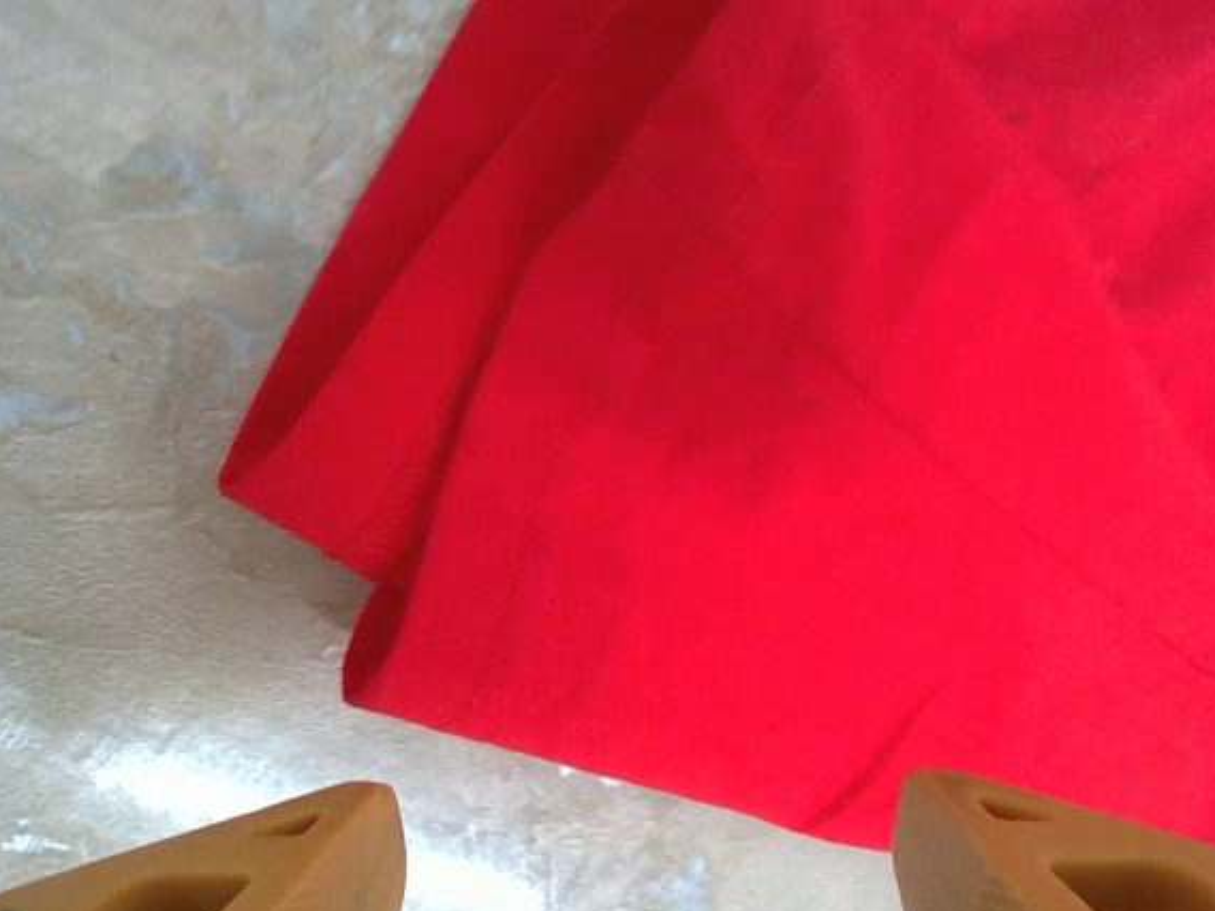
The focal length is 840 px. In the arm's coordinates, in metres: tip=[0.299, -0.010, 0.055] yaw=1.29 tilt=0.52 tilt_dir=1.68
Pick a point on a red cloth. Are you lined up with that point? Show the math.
Red cloth: at (798, 400)
Spot straight below the gripper: (533, 686)
Offset right in the picture ≈ 0.045 m
Offset up in the picture ≈ 0.040 m
Picture right, in the arm's axes = (cos(yaw), sin(yaw)) = (cos(1.29), sin(1.29)) = (0.277, 0.961)
Picture up, in the arm's axes = (-sin(yaw), cos(yaw)) = (-0.961, 0.277)
Move = offset right × picture right + offset up × picture up = 0.045 × (0.277, 0.961) + 0.040 × (-0.961, 0.277) = (-0.026, 0.054) m
Target = tip + move = (0.299, -0.010) + (-0.026, 0.054) = (0.273, 0.044) m
Distance to move = √((-0.026)² + 0.054²) = 0.060 m
Lined up (within 0.02 m)? 0.060 ≥ 0.02, so no
